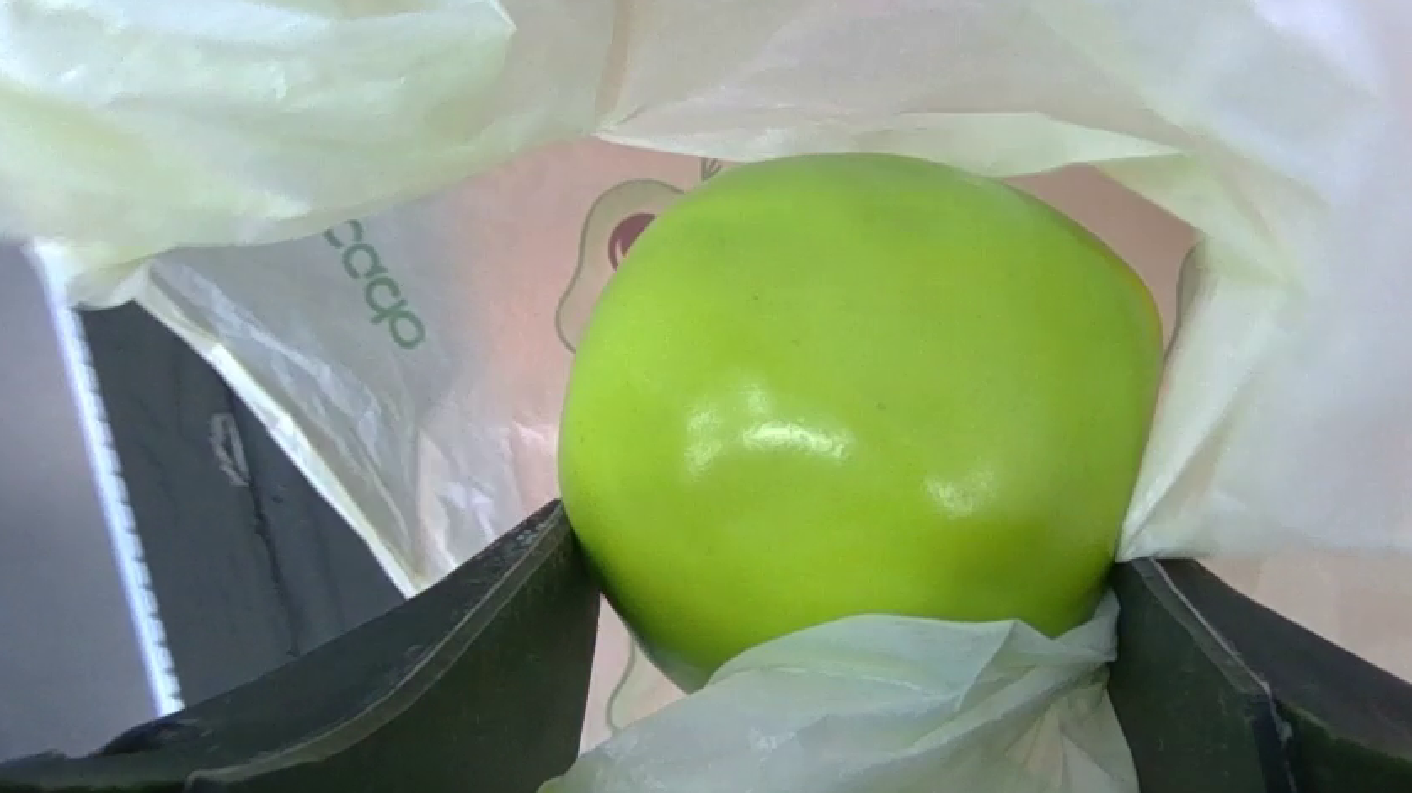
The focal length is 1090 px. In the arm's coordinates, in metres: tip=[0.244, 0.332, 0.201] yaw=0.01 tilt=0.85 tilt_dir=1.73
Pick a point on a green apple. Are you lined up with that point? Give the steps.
Green apple: pixel (861, 404)
Where the gripper would land if lowered straight down: (827, 528)
Error right in the picture ≈ 0.011 m
Error up in the picture ≈ 0.019 m
Picture right, in the arm's axes = (cos(yaw), sin(yaw)) = (cos(0.01), sin(0.01)) = (1.000, 0.010)
Picture up, in the arm's axes = (-sin(yaw), cos(yaw)) = (-0.010, 1.000)
Move = error right × picture right + error up × picture up = 0.011 × (1.000, 0.010) + 0.019 × (-0.010, 1.000) = (0.011, 0.019) m
New position = tip + move = (0.244, 0.332) + (0.011, 0.019) = (0.255, 0.351) m
Length of the move = √(0.011² + 0.019²) = 0.022 m
Lined up (within 0.02 m)? 0.022 ≥ 0.02, so no
